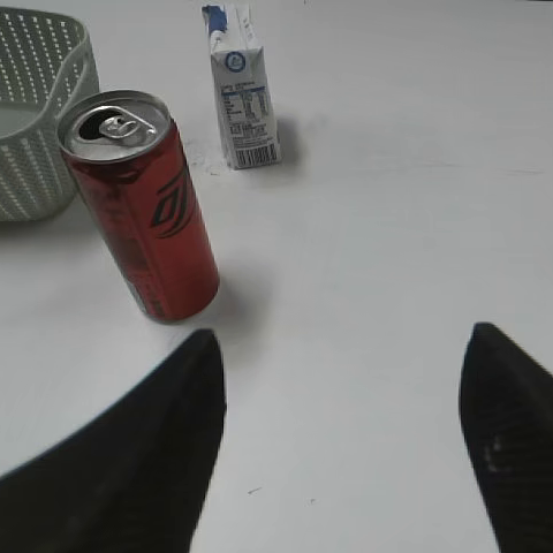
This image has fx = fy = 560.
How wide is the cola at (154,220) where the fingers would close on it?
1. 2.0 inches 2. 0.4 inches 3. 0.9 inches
1. 2.0 inches
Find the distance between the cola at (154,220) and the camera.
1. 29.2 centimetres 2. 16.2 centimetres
1. 29.2 centimetres
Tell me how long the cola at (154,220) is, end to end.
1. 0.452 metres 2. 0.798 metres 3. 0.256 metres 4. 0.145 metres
4. 0.145 metres
